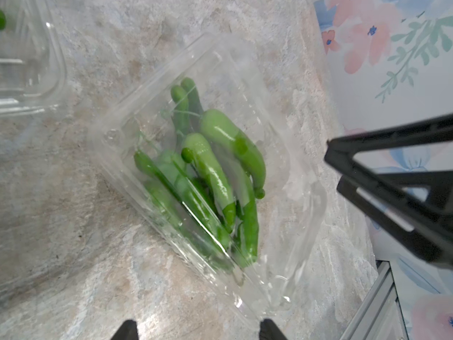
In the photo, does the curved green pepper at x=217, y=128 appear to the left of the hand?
nope
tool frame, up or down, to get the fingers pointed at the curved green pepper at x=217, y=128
up
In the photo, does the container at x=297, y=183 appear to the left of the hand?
nope
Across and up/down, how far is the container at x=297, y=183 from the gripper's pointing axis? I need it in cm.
right: 13 centimeters, then down: 5 centimeters
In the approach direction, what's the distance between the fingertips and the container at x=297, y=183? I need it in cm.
22 centimeters
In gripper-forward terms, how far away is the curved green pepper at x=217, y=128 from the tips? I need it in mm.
124 millimeters
